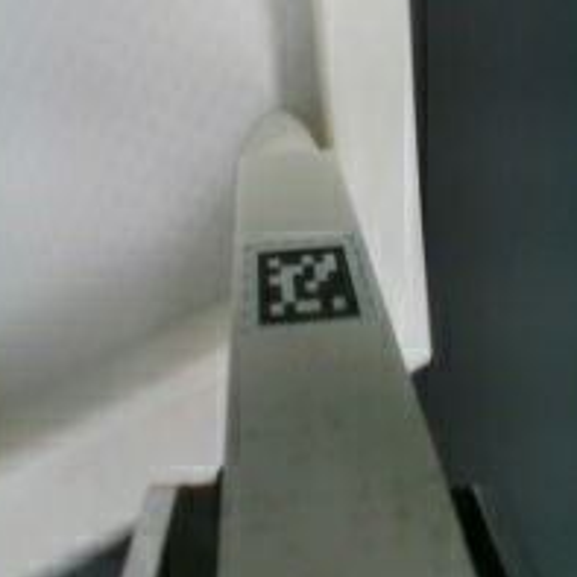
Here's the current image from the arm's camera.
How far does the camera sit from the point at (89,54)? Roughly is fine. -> The point at (89,54) sits about 16 cm away.
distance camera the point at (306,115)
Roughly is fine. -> That's 17 cm.
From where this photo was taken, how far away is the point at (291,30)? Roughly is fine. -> Somewhere near 17 cm.
